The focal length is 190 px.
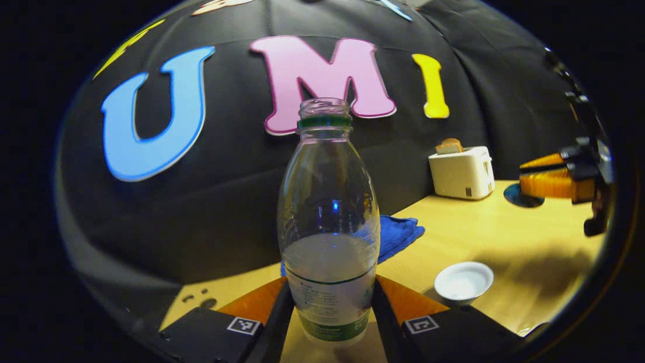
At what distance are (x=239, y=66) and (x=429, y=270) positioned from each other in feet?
1.931

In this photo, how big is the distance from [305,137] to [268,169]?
0.976 ft

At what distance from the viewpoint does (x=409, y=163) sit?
54.2 cm

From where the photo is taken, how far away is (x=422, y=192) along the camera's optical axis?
59.4cm

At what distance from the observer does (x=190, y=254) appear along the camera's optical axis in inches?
13.23

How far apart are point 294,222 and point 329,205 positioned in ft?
0.068

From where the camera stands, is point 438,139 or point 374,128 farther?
point 438,139

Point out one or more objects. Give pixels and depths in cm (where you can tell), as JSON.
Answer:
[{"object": "water bottle", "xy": [328, 223]}, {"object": "counter", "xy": [479, 234], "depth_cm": 28.8}, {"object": "white lid", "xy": [463, 282]}]

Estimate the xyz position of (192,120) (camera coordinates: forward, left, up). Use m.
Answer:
(0.287, 0.256, 0.140)

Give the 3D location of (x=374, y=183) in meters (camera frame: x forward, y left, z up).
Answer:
(0.503, -0.142, -0.006)

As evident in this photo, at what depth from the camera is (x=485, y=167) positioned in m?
0.420

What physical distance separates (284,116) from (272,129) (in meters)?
0.041

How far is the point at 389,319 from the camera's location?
0.070 metres

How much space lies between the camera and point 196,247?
0.340 meters

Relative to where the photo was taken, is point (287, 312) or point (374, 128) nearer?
point (287, 312)

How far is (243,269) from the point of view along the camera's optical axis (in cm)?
39.9

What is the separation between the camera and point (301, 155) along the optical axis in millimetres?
96

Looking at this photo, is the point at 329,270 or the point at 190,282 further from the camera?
the point at 190,282
